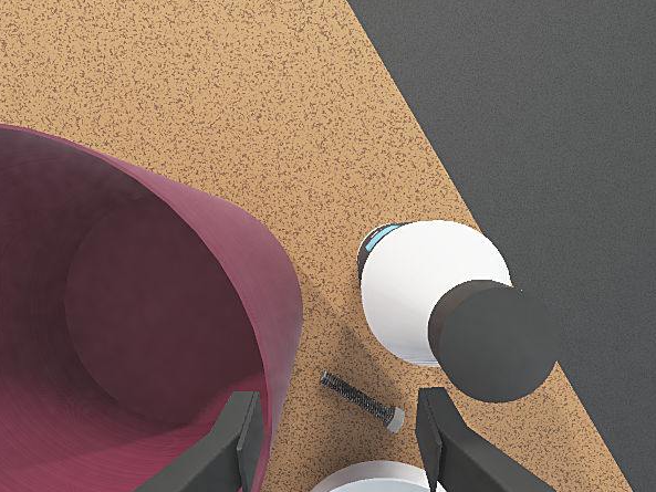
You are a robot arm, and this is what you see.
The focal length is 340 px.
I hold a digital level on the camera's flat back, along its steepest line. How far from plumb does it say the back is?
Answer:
85°
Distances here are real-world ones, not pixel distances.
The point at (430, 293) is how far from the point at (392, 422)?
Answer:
218 mm
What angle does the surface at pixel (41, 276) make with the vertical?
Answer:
4°
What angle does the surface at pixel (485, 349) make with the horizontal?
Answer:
0°
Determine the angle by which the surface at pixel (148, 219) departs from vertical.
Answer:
90°
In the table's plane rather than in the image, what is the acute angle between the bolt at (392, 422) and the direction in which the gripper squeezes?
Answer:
33°
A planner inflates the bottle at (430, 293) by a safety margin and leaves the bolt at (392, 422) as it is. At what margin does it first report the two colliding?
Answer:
77 mm
